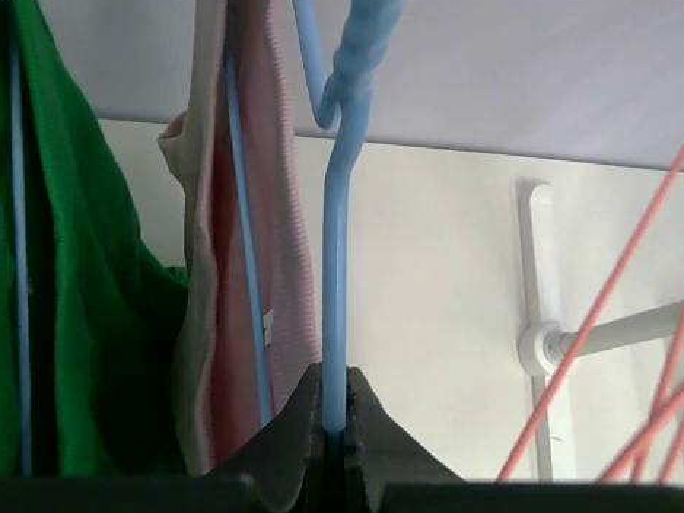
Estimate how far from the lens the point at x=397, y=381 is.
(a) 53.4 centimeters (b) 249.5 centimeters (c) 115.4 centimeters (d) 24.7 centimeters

a

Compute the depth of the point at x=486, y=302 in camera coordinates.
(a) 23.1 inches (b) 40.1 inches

a

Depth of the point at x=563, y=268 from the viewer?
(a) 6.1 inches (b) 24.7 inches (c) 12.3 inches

b

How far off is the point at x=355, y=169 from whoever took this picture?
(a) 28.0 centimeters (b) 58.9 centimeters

b

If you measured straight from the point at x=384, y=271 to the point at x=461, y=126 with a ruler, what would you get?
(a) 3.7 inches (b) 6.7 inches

b

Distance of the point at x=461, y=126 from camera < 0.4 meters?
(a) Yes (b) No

b

